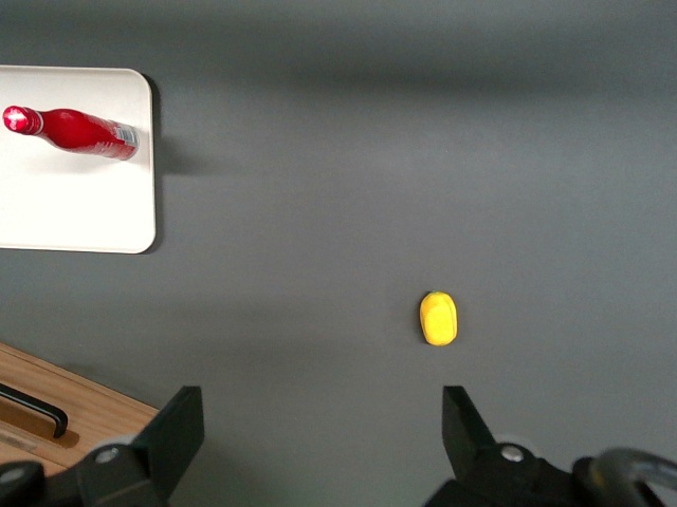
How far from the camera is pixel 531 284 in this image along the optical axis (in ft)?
1.978

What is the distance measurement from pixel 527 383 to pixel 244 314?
1.469 feet

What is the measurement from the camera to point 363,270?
0.608m

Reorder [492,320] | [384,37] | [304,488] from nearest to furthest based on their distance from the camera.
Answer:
[384,37] < [492,320] < [304,488]

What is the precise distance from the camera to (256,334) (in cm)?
62.7

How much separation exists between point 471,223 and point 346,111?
24.1 cm

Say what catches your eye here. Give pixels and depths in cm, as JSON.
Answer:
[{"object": "coke bottle", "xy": [72, 131], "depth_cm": 46.5}, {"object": "cream-white tray", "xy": [74, 200], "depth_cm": 60.7}]

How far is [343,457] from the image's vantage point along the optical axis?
0.653 m

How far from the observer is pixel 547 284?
0.602 m

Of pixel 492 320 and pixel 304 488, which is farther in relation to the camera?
pixel 304 488

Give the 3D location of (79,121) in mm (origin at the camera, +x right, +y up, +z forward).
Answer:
(-308, 155, 472)

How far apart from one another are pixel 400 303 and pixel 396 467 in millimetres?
272

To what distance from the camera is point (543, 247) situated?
594mm

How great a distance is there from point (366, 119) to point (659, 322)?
531 mm

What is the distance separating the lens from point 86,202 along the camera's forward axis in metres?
0.606

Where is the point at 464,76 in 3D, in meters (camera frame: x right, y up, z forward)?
(0.169, 0.248, 0.564)

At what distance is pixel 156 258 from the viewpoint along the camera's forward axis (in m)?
0.615

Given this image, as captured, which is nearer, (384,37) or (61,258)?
(384,37)
